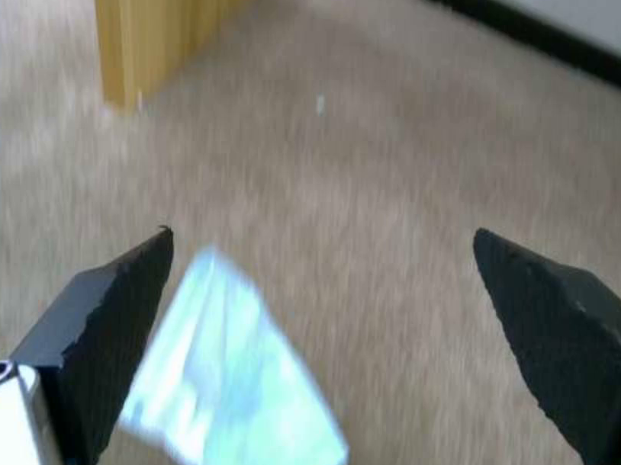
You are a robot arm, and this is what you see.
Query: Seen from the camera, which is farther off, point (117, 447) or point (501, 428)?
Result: point (501, 428)
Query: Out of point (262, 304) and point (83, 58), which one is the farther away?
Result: point (83, 58)
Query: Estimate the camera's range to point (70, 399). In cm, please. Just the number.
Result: 7
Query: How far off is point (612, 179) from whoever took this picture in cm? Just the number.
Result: 58
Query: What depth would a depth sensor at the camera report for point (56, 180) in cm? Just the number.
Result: 28
